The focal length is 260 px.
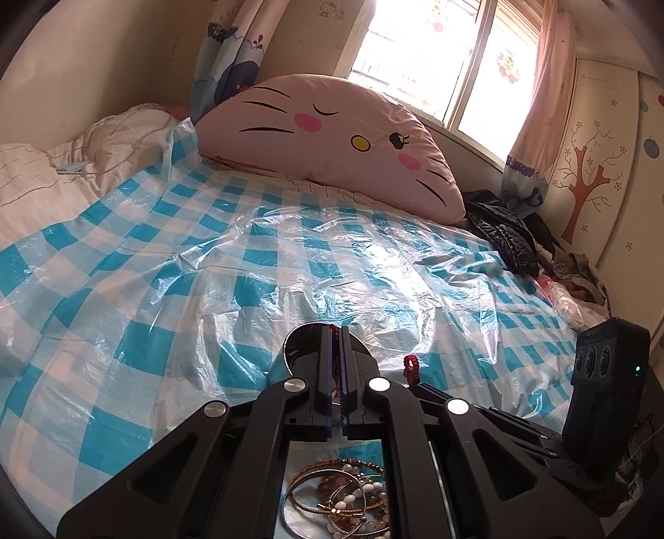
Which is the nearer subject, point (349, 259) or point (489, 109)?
point (349, 259)

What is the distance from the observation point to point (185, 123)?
51.4cm

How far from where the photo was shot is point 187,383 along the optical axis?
0.606ft

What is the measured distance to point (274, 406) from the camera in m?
0.067

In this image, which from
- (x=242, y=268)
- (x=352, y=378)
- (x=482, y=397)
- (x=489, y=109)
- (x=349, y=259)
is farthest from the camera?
(x=489, y=109)

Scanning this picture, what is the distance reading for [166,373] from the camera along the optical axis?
187 mm

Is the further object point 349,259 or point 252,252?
point 349,259

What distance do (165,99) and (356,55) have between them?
0.919 m

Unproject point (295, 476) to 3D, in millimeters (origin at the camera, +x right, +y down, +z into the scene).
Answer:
(-27, 165, 154)

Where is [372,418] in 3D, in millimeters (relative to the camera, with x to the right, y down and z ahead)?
(13, 45, 67)

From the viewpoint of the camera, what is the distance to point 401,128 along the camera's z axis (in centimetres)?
84.6

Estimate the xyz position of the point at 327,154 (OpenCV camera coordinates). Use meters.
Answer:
(-0.009, -0.393, 0.804)

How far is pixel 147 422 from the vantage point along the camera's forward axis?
14.0cm

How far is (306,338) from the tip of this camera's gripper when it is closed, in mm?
121

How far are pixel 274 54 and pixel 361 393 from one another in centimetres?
117.0

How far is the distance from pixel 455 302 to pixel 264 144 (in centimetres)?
71.5

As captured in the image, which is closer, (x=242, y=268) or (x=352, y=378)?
(x=352, y=378)

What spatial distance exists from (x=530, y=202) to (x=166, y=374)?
1.724m

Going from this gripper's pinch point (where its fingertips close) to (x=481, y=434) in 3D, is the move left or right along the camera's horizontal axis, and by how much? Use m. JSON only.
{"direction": "right", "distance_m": 0.044}

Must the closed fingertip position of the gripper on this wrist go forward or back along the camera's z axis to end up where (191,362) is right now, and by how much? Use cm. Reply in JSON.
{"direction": "forward", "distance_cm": 7.2}

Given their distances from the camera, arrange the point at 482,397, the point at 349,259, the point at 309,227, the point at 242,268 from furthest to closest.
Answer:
1. the point at 309,227
2. the point at 349,259
3. the point at 242,268
4. the point at 482,397

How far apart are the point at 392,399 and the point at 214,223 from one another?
1.587ft

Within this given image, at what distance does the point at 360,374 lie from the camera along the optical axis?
0.295 feet

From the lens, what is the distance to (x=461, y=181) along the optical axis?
115.6 cm

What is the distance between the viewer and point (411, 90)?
111.3 cm

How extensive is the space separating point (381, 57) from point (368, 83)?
0.182 m

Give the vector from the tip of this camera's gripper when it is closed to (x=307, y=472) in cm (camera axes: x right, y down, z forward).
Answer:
(-1.8, 13.1, 3.0)
